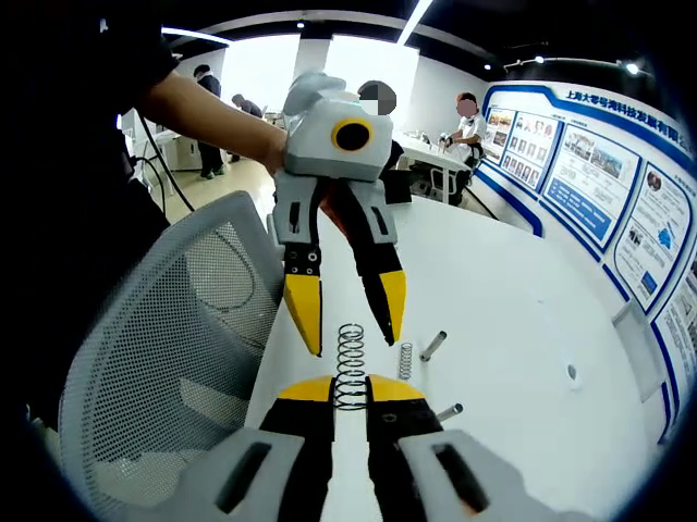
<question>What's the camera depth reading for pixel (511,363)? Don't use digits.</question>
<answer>twelve inches</answer>
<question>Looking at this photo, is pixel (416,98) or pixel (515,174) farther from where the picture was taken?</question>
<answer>pixel (416,98)</answer>
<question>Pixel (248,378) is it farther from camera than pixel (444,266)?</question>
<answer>no</answer>
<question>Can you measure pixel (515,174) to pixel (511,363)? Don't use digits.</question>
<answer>one hundred thirty-four inches</answer>
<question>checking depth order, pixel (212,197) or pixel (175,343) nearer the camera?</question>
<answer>pixel (175,343)</answer>
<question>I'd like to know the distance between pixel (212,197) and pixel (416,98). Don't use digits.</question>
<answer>one hundred fifty inches</answer>
